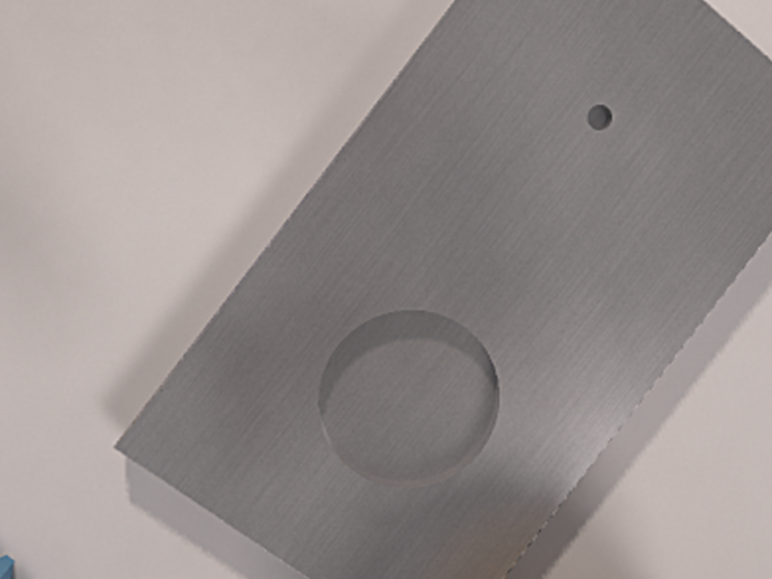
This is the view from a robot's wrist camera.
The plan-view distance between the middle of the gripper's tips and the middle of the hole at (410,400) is 2 cm.
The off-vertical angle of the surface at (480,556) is 90 degrees.
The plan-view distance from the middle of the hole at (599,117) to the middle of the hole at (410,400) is 7 cm.
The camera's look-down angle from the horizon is 82 degrees.
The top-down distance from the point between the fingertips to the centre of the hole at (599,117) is 9 cm.
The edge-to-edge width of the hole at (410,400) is 4 cm.
